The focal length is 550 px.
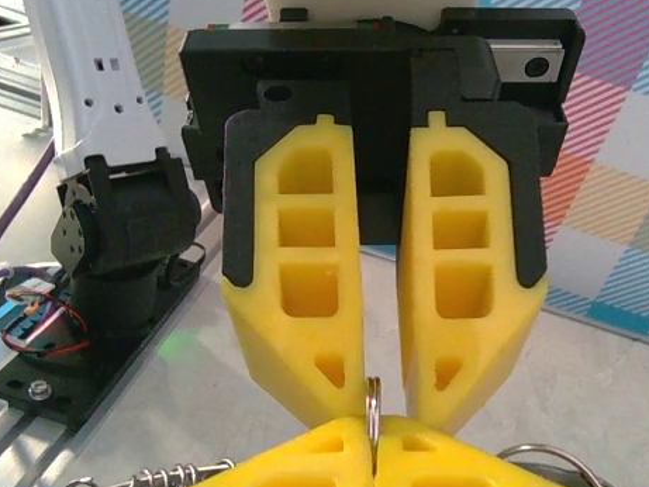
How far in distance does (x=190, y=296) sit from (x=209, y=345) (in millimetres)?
65

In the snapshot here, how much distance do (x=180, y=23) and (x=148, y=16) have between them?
0.040 m

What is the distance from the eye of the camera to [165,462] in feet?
1.220

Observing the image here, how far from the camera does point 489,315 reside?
9.8 centimetres

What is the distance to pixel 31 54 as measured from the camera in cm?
92.2

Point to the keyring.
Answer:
(372,396)

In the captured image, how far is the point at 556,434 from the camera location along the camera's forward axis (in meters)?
0.467

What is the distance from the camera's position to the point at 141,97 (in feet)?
1.277

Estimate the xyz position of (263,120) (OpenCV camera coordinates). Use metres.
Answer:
(-0.012, -0.025, 0.115)

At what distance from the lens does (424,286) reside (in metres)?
0.100

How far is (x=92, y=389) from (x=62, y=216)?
122mm

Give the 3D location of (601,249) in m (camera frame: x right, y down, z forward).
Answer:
(0.347, 0.008, 0.666)

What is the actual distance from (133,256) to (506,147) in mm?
319

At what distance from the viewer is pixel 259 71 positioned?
0.413 ft

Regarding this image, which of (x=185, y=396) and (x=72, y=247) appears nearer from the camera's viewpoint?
(x=72, y=247)

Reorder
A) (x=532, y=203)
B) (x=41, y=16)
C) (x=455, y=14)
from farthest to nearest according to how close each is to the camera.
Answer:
(x=41, y=16) → (x=455, y=14) → (x=532, y=203)

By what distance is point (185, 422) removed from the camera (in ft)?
1.317

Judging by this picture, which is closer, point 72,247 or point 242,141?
point 242,141
